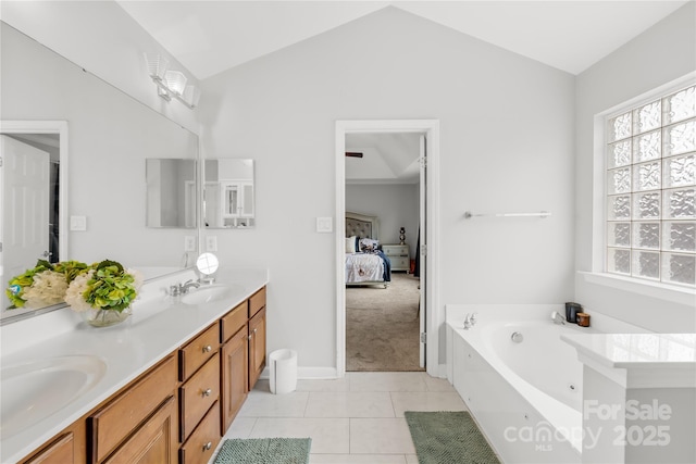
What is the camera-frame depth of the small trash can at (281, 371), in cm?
225.8
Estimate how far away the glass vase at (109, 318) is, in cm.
122.7
